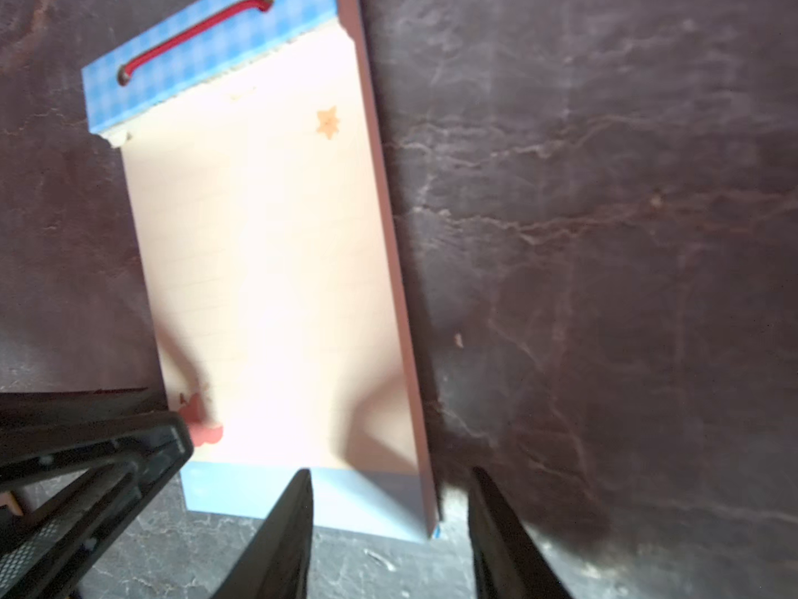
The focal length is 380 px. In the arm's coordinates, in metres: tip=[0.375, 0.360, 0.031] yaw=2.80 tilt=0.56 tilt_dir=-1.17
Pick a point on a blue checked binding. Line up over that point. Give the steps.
Blue checked binding: at (255, 32)
Where the gripper would land: (396, 479)
Gap right in the image ≈ -0.033 m
Gap up in the image ≈ 0.109 m
Image right, in the arm's axes = (cos(yaw), sin(yaw)) = (cos(2.80), sin(2.80)) = (-0.942, 0.335)
Image up, in the arm's axes = (-sin(yaw), cos(yaw)) = (-0.335, -0.942)
Move = gap right × image right + gap up × image up = -0.033 × (-0.942, 0.335) + 0.109 × (-0.335, -0.942) = (-0.005, -0.114) m
New position = tip + move = (0.375, 0.360) + (-0.005, -0.114) = (0.370, 0.246) m
Distance to move = √((-0.005)² + (-0.114)²) = 0.114 m
Already lined up (within 0.02 m)? 0.114 ≥ 0.02, so no
